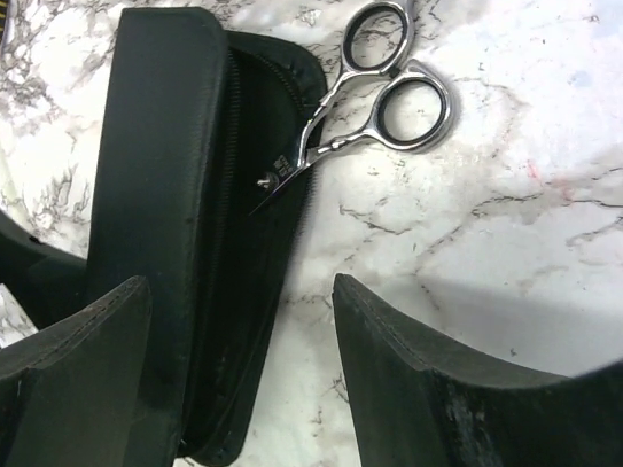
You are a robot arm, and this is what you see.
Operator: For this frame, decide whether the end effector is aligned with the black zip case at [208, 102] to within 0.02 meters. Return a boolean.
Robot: false
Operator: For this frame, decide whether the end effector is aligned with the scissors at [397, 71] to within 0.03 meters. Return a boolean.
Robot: false
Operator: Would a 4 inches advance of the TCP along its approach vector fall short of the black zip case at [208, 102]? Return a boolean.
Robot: false
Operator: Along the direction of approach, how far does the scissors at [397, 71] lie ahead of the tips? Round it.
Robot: Approximately 0.06 meters.
